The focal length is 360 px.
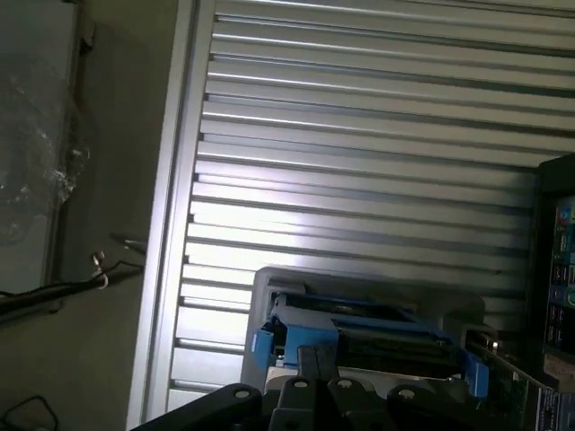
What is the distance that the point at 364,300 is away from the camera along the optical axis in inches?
12.29

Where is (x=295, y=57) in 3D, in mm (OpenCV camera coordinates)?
(8, -159, 344)

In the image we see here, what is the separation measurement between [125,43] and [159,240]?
115.2 cm

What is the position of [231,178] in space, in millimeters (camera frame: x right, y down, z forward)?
(-53, -40, 340)

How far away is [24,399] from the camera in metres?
1.173

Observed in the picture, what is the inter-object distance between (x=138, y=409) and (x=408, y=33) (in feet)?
1.449

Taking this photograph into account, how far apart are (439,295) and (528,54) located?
0.811 feet

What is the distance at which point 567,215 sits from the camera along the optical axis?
0.977ft

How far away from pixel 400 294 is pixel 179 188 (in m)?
0.232

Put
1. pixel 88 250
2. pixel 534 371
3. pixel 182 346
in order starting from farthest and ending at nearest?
pixel 88 250
pixel 182 346
pixel 534 371

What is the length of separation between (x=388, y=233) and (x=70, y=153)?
110.5cm

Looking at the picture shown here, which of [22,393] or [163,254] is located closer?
[163,254]

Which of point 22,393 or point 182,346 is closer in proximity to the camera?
point 182,346

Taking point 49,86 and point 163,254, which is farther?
point 49,86

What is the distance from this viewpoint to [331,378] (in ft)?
0.397

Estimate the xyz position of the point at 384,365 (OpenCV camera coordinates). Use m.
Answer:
(0.048, 0.072, 0.175)

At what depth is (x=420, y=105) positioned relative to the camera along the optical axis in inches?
13.24

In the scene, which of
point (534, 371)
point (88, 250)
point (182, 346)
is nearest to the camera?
point (534, 371)

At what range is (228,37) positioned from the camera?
0.348 metres

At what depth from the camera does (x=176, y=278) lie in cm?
33.5

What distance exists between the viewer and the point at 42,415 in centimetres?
116.6

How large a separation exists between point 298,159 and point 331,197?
48 millimetres

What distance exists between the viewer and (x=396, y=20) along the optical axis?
34.2cm
